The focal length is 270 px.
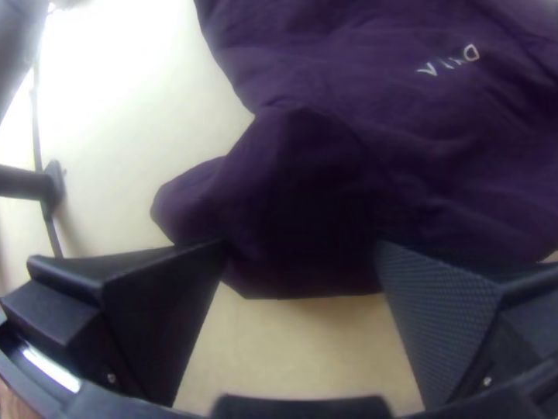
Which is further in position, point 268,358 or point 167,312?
point 268,358

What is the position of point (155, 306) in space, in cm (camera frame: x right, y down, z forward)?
(-3.4, 2.7, 6.4)

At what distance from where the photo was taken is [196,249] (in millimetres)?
86

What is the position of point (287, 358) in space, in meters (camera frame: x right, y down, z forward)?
(0.004, 0.096, 0.152)

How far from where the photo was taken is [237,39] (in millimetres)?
155

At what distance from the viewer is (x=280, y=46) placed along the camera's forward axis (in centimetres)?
14.8

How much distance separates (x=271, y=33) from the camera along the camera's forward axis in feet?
0.49

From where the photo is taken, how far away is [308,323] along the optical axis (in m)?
0.15

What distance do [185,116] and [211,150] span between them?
0.03 meters

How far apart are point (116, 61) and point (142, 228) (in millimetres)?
156

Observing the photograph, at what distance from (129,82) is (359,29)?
18.5 centimetres

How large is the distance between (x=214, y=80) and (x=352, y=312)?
17.3 cm

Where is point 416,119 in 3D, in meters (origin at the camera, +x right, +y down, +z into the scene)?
(0.063, -0.040, 0.106)

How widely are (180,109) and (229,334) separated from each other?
0.15 metres

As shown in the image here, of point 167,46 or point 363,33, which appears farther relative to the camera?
point 167,46

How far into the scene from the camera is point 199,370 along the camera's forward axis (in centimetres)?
16.3

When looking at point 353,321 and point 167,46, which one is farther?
point 167,46

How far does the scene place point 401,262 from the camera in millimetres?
84

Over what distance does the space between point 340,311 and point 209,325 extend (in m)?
0.09

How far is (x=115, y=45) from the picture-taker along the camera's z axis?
186 mm

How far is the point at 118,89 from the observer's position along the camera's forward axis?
181 mm
